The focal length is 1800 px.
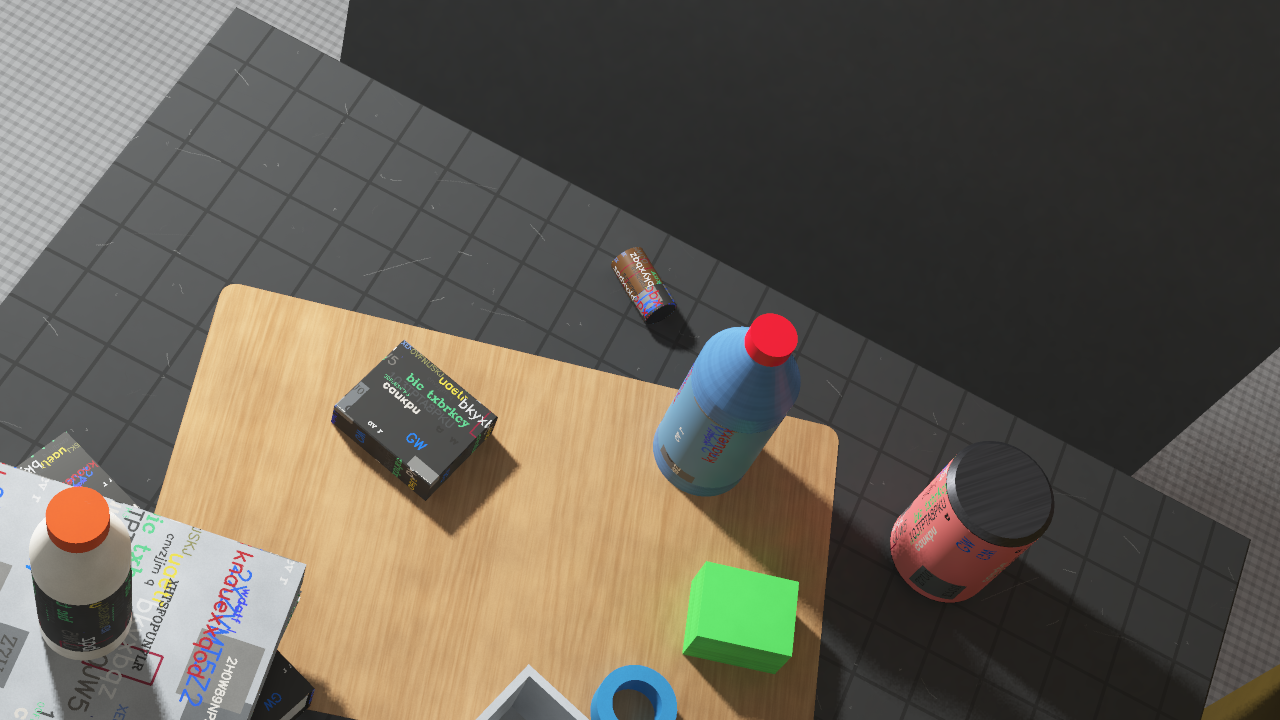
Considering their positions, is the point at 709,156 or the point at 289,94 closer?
the point at 289,94

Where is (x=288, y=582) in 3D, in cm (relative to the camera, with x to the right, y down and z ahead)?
(-20.3, 12.9, 104.0)

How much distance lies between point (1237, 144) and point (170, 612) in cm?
84.3

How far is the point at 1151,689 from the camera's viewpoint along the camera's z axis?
48.57 inches

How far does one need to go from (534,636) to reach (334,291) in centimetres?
27.6

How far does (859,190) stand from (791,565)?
46.4 cm

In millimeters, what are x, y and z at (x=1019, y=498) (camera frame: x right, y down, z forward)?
(242, 89, 1149)

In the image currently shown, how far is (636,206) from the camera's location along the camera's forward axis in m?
1.72

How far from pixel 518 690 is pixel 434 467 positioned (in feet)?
0.53

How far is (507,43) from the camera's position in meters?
1.61

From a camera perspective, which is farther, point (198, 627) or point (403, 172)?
point (403, 172)

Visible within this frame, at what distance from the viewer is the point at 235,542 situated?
1.04 meters

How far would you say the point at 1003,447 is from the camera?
1.17 m

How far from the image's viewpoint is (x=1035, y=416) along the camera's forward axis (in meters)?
1.72

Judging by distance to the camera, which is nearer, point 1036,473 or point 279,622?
point 279,622

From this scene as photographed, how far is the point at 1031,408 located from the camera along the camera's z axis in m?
1.71

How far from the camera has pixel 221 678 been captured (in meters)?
1.00
